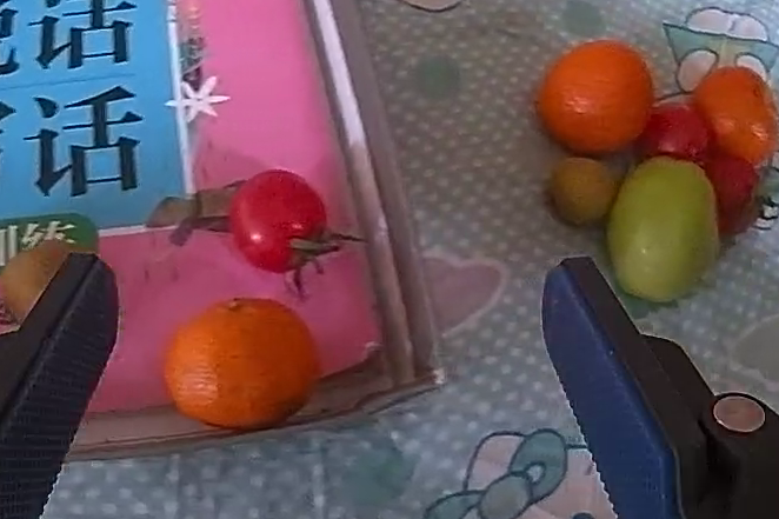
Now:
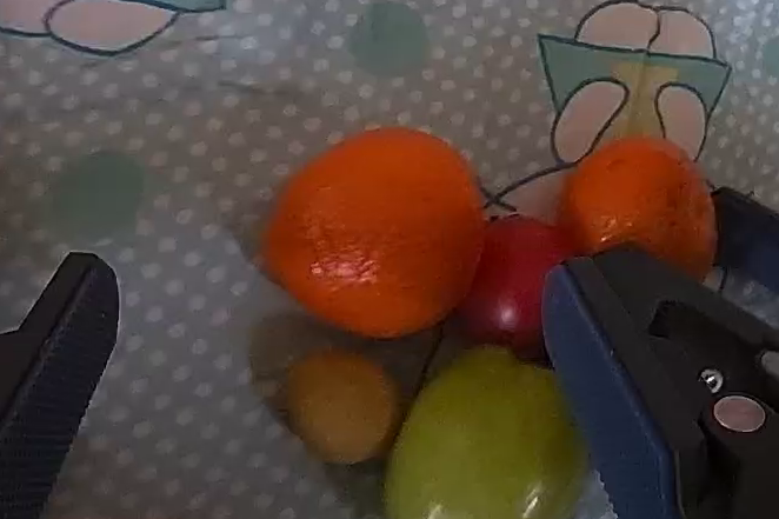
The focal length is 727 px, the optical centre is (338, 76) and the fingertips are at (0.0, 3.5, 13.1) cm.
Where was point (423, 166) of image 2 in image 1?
[620, 56]
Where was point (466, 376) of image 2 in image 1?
[649, 170]
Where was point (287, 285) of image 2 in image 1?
[546, 128]
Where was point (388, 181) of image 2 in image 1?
[604, 61]
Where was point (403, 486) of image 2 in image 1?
[617, 239]
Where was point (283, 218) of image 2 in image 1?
[541, 93]
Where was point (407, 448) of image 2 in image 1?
[617, 217]
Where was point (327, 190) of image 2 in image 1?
[571, 70]
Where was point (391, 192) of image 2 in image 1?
[606, 66]
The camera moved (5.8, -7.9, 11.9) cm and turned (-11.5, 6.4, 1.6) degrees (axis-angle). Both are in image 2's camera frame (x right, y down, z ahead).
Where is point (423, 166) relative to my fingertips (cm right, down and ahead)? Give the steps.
In image 1: (620, 56)
Lens distortion: small
With the camera's turn undone = (620, 56) rotated by (11.5, -6.4, -1.6) degrees = (533, -96)
Shift in y = -96 - 166 = -262 px
Pixels from centre = -96 - 76 = -172 px
Depth = (focal length * move down - pixels from centre * move ahead) / shift = (727 * (-7.9) - (-172) * 11.9) / (-262) = (-5743.3 - (-2046.8)) / (-262) = -3696.5 / (-262) = 14.1 cm
Right of the camera = (x - centre x) * depth / focal length = (423 - 338) * 14.1 / 727 = 1.6 cm
Down from the camera = (y - centre y) * depth / focal length = (166 - 76) * 14.1 / 727 = 1.7 cm
Offset = (right, down, depth) - fingertips = (1.6, 1.7, 14.1) - (0.0, 3.5, 13.1) = (1.6, -1.8, 1.0) cm
Between the fingers? maybe
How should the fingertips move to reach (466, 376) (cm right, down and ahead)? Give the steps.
In image 1: (649, 170)
Lens distortion: noticeable, but triangulation still works here
With the camera's turn undone = (649, 170) rotated by (11.5, -6.4, -1.6) degrees = (556, 15)
Shift in y = 15 - 376 = -361 px
Pixels from centre = 15 - 76 = -61 px
Depth = (focal length * move down - pixels from centre * move ahead) / shift = (727 * (-7.9) - (-61) * 11.9) / (-361) = (-5743.3 - (-725.9)) / (-361) = -5017.4 / (-361) = 13.9 cm
Right of the camera ~ 2.6 cm
Down from the camera ~ 6.2 cm
Offset = (right, down, depth) - fingertips = (2.6, 6.2, 13.9) - (0.0, 3.5, 13.1) = (2.6, 2.7, 0.8) cm
Between the fingers? no
